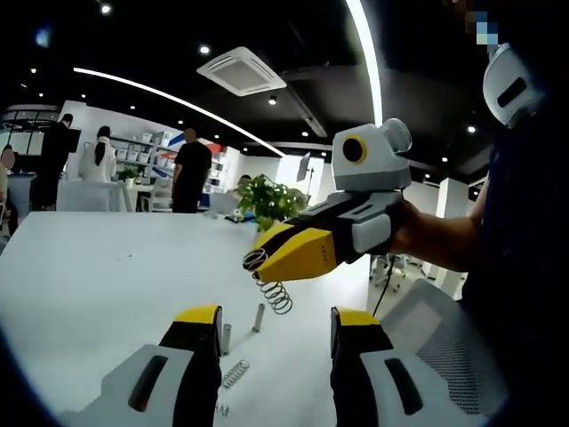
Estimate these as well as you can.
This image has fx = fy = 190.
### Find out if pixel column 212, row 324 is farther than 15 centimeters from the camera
no

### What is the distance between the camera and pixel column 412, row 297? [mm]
approx. 272 millimeters

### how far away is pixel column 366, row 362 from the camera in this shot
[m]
approx. 0.050 meters

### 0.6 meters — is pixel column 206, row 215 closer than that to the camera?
no

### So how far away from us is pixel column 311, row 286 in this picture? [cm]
approx. 54.5 centimeters

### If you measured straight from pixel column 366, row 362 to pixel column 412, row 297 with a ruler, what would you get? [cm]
approx. 32.2 centimeters

